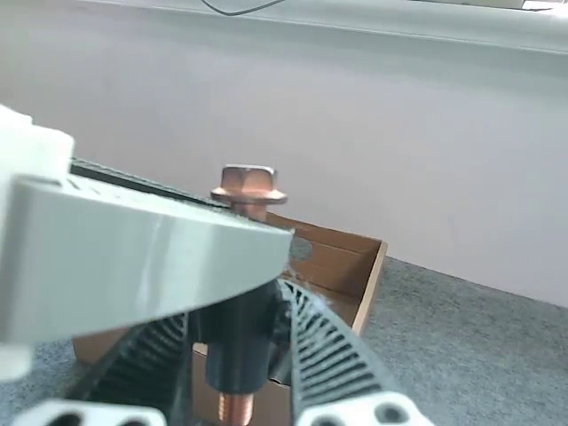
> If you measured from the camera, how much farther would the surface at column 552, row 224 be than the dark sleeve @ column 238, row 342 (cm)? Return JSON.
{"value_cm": 29.3}
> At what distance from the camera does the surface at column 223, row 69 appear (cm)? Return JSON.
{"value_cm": 48.7}
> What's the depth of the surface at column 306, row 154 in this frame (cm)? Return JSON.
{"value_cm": 48.3}
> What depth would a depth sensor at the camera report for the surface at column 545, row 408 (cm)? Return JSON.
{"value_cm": 30.1}
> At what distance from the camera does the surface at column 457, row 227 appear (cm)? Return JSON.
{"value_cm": 44.2}
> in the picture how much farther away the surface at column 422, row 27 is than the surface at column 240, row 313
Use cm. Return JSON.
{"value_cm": 25.8}
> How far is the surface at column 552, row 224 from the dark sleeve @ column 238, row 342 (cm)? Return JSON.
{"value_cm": 40.4}
